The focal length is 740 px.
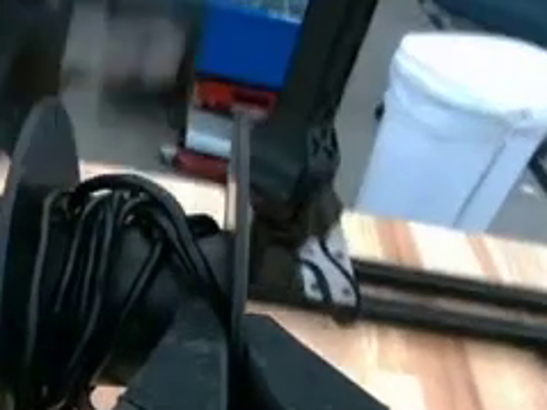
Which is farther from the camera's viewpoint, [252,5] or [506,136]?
[252,5]

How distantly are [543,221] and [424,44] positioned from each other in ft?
3.361

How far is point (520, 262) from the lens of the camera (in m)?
0.851

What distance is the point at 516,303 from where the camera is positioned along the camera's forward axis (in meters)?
0.767

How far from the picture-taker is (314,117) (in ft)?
1.969

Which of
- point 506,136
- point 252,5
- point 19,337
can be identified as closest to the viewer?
point 19,337

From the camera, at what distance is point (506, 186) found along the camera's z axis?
6.602 ft

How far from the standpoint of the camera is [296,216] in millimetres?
645

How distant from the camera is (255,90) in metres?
2.150

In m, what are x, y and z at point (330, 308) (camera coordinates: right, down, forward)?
(0.049, 0.093, 0.683)

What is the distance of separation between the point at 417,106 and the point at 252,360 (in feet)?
5.819

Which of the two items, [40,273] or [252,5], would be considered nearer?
[40,273]

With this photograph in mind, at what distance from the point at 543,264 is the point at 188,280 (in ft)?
2.614

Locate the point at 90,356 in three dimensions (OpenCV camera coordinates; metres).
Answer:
(-0.031, 0.025, 0.121)

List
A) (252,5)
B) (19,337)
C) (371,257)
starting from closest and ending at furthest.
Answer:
(19,337)
(371,257)
(252,5)

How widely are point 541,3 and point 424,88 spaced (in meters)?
1.264

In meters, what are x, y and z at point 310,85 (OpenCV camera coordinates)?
(0.026, -0.092, 0.585)

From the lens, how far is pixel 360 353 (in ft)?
2.182

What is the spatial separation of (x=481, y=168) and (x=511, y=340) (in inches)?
47.24

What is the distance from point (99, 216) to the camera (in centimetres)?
12.6

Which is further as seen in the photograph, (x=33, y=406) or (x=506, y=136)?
(x=506, y=136)

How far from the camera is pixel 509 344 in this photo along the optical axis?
0.730 m

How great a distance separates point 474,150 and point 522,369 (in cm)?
118.1
